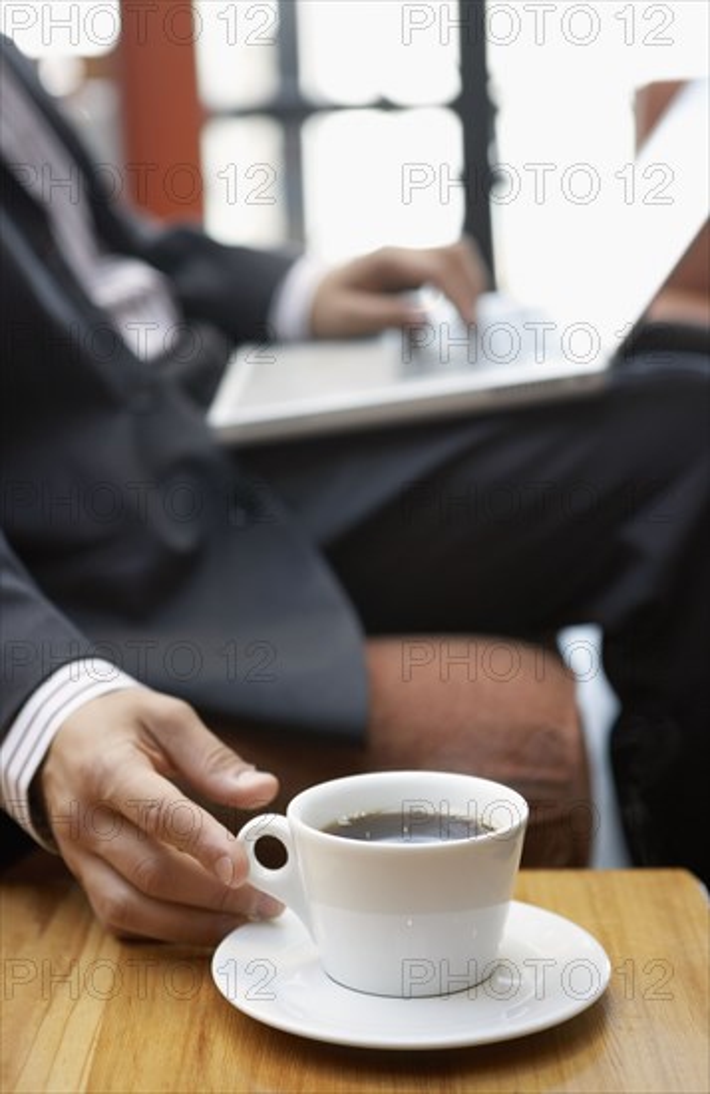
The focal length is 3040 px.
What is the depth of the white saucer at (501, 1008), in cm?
115.3
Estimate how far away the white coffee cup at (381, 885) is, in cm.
114.9
